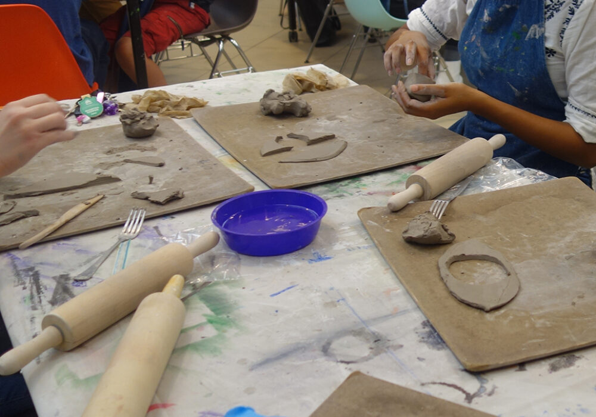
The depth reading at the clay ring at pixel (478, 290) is 1.16m.
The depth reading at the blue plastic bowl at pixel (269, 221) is 1.34m.
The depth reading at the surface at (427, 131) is 1.65m.
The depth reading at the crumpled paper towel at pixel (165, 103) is 1.84m.
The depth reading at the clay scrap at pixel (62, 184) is 1.47m.
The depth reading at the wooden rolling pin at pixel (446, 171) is 1.42m.
